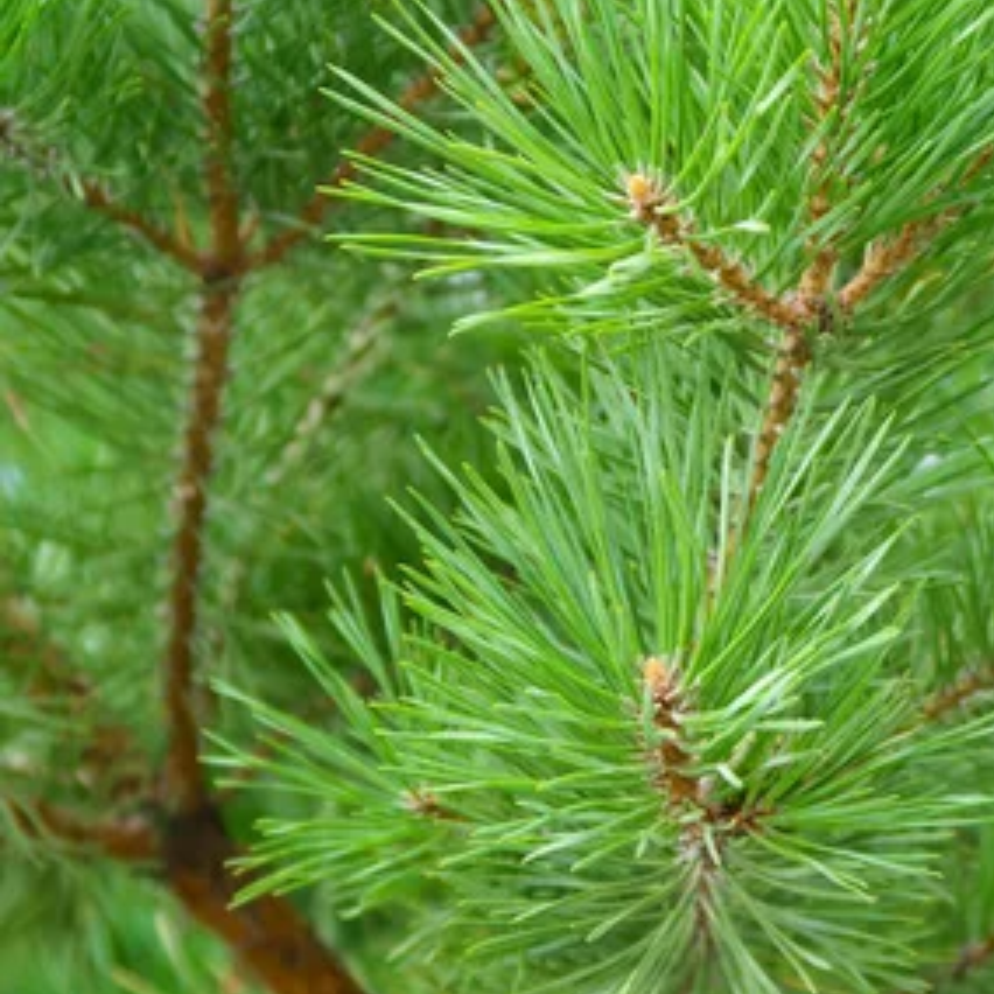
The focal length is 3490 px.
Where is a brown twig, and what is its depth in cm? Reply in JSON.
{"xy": [197, 533], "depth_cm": 85.9}
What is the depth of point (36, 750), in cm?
88.1
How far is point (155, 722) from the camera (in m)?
0.888
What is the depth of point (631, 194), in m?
0.653
